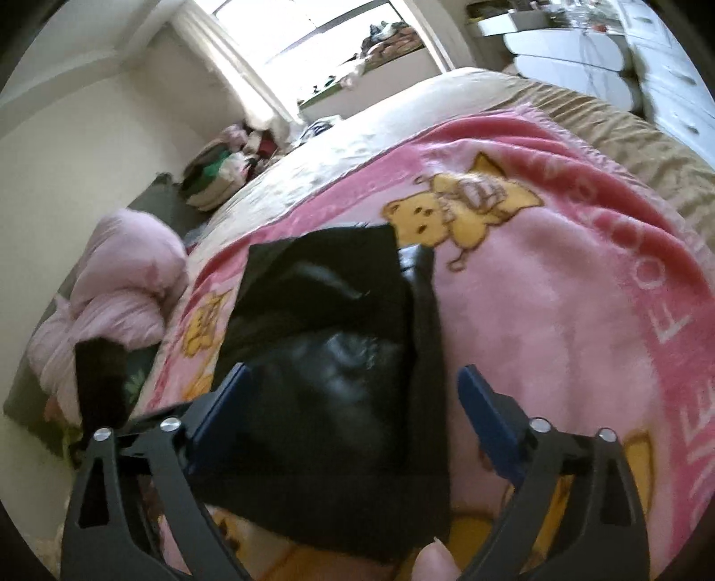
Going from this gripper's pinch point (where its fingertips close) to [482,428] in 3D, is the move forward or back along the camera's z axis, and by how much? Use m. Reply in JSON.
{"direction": "back", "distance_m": 0.045}

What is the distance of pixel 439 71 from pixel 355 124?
1.64 meters

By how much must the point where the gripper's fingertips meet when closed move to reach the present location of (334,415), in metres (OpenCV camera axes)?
(-0.014, 0.036, 0.023)

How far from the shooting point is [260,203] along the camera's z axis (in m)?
1.04

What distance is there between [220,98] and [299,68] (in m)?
0.90

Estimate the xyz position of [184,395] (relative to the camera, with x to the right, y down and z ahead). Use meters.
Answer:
(-0.329, 0.194, 0.427)

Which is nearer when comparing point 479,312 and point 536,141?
point 479,312

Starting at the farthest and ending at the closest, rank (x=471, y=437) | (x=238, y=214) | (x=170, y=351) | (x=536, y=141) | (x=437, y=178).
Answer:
(x=238, y=214)
(x=170, y=351)
(x=437, y=178)
(x=536, y=141)
(x=471, y=437)

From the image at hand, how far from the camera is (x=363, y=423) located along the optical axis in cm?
14.6

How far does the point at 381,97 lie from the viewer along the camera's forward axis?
2067mm

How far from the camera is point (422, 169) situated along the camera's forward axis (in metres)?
0.43

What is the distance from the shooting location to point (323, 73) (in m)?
2.17

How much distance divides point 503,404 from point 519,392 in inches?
3.79

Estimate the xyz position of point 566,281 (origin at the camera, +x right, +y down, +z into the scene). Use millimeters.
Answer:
(170, -10, 173)

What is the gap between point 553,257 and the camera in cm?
19.1

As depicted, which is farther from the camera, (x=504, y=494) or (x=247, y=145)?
(x=247, y=145)

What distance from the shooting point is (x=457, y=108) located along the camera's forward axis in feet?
1.87

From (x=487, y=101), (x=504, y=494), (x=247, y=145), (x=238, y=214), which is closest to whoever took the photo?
(x=504, y=494)

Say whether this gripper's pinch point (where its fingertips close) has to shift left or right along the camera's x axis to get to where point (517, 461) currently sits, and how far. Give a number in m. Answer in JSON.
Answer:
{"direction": "right", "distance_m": 0.045}

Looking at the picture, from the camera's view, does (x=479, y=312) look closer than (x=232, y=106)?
Yes

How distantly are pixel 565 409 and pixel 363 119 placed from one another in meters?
1.27

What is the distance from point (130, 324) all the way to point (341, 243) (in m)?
0.86

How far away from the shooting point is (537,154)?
24.4 cm

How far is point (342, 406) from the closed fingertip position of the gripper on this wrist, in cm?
4.1

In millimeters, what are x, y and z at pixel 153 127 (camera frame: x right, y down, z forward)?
(-2058, -1707, 1827)

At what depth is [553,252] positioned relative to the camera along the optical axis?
193 mm

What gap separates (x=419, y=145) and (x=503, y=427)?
555 millimetres
